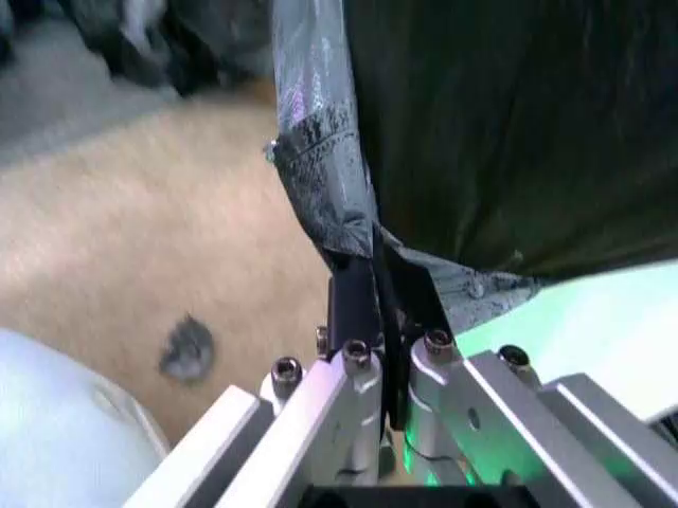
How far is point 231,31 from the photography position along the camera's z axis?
1.929ft

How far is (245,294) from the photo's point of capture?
0.485 metres

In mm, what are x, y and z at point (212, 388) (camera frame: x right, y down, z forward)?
(-149, 122, 418)

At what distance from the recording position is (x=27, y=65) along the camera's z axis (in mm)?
654

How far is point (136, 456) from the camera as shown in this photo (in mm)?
223

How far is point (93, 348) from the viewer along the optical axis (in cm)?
42.8

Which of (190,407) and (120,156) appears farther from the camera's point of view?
(120,156)

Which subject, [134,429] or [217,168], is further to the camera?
[217,168]

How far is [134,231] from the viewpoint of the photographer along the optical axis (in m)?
0.513

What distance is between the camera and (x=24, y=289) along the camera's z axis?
45.4 cm

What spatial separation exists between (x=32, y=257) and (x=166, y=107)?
0.937 feet

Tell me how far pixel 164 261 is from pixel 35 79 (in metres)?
0.429

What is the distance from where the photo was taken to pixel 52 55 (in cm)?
67.2

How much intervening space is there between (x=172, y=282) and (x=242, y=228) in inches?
4.65

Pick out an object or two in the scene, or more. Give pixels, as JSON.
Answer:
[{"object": "trash bin", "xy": [593, 328]}]

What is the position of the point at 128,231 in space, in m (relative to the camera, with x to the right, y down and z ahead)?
(-0.309, -0.028, 0.512)

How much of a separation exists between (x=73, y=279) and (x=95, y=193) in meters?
0.122

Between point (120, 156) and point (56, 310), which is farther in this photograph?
point (120, 156)
